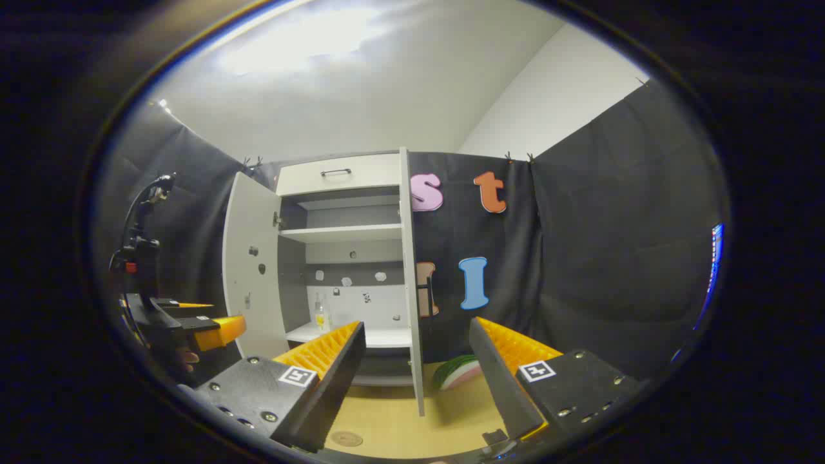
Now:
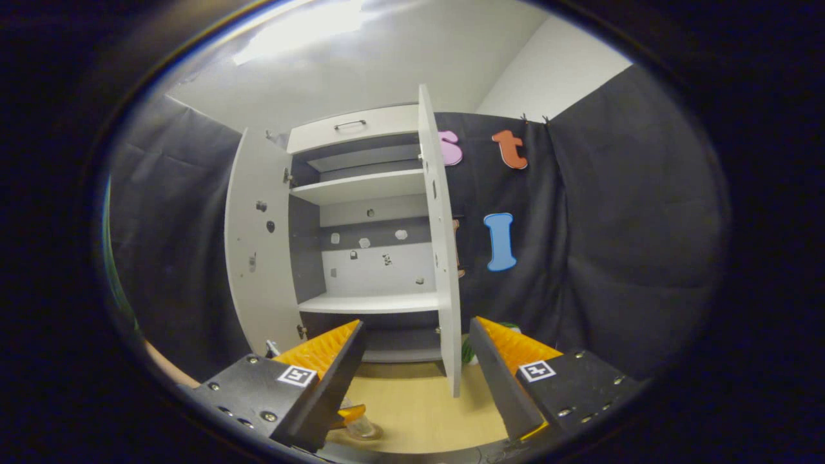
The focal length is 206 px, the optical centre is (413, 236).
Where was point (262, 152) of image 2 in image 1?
[253, 193]
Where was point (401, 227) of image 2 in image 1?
[380, 269]
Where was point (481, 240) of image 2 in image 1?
[455, 282]
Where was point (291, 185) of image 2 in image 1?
[280, 228]
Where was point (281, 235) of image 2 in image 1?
[271, 274]
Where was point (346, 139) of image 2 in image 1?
[331, 188]
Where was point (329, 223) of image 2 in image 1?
[314, 261]
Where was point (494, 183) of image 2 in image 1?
[472, 228]
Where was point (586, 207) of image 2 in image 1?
[561, 248]
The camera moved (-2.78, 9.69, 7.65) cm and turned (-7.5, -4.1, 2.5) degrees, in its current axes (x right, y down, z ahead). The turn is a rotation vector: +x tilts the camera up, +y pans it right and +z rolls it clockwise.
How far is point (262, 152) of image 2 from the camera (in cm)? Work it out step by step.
In image 1: (253, 193)
Lens distortion: too large to triangulate
Depth ~ 43.1 cm
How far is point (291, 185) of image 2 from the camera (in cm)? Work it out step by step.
In image 1: (280, 228)
Lens distortion: too large to triangulate
Depth ~ 61.9 cm
